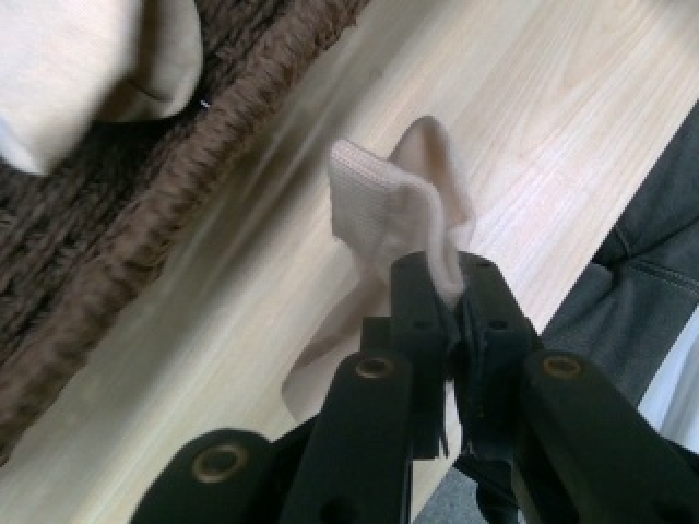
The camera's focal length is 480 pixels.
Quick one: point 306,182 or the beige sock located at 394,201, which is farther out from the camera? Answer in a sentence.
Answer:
That would be point 306,182.
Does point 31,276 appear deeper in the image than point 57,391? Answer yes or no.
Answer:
yes
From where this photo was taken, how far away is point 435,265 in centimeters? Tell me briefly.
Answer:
10.6cm, roughly.
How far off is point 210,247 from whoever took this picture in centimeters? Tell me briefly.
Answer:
Approximately 20.9cm.
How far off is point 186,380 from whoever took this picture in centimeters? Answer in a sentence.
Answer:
It's about 21.5cm away.
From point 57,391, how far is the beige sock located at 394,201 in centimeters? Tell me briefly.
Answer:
Best guess: 8.2cm.
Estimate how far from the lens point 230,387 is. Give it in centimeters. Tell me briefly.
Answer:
About 21.9cm from the camera.
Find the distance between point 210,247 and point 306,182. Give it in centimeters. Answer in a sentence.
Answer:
I'd say 5.0cm.
